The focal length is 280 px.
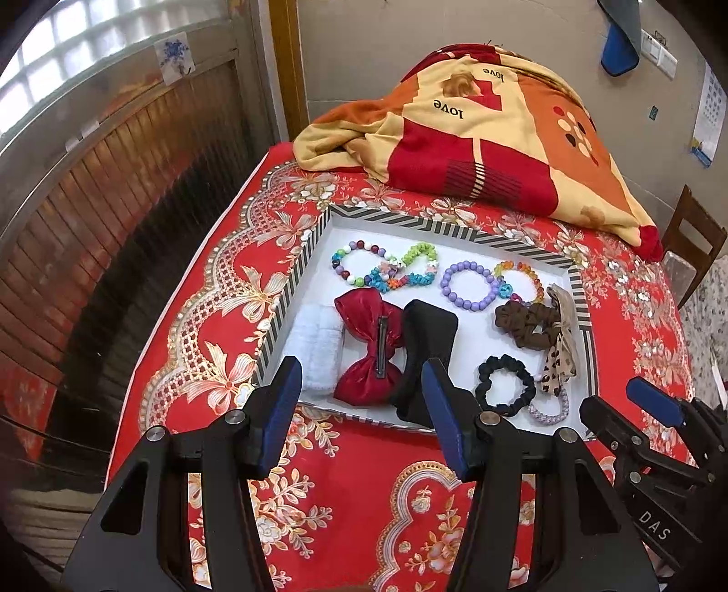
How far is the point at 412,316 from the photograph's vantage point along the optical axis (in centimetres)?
24.4

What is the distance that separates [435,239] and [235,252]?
0.829 feet

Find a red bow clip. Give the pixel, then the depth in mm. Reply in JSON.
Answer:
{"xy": [368, 342], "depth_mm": 247}

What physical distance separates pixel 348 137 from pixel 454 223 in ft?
0.750

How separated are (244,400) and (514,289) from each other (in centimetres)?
32.0

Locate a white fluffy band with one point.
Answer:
[315,345]

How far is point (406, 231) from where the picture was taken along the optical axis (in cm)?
33.2

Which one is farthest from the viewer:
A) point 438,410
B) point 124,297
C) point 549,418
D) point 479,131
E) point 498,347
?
point 479,131

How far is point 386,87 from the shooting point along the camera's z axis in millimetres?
592

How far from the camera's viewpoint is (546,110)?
1.317 ft

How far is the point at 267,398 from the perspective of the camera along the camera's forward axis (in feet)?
0.292

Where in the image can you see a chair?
(691,237)

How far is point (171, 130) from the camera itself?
0.320 meters

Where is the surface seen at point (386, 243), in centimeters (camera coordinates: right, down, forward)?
(3.2, -6.7, 33.6)

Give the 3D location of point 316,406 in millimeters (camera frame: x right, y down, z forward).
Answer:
(-34, 83, 203)

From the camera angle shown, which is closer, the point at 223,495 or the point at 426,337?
the point at 223,495

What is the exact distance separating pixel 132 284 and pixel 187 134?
272 mm

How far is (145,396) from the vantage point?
231 millimetres

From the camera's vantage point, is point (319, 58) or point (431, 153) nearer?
point (431, 153)

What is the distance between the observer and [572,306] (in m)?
0.262
